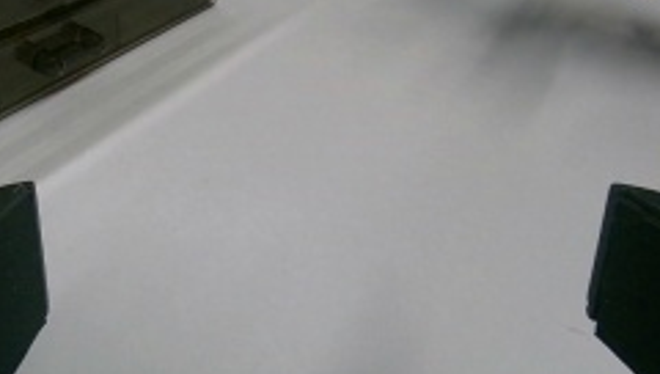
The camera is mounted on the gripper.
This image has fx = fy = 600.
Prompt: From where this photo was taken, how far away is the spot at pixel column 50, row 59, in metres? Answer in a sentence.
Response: In this image, the depth of the spot at pixel column 50, row 59 is roughly 0.243 metres.

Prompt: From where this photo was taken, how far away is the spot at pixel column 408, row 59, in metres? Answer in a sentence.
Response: In this image, the depth of the spot at pixel column 408, row 59 is roughly 0.339 metres.

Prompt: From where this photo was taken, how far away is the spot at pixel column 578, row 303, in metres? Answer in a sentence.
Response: In this image, the depth of the spot at pixel column 578, row 303 is roughly 0.226 metres.

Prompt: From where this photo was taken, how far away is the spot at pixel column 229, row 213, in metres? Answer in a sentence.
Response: In this image, the depth of the spot at pixel column 229, row 213 is roughly 0.224 metres.

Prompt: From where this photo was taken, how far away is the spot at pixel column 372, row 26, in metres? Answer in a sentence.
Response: In this image, the depth of the spot at pixel column 372, row 26 is roughly 0.360 metres.

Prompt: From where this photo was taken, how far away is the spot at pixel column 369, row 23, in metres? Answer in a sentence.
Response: In this image, the depth of the spot at pixel column 369, row 23 is roughly 0.363 metres.

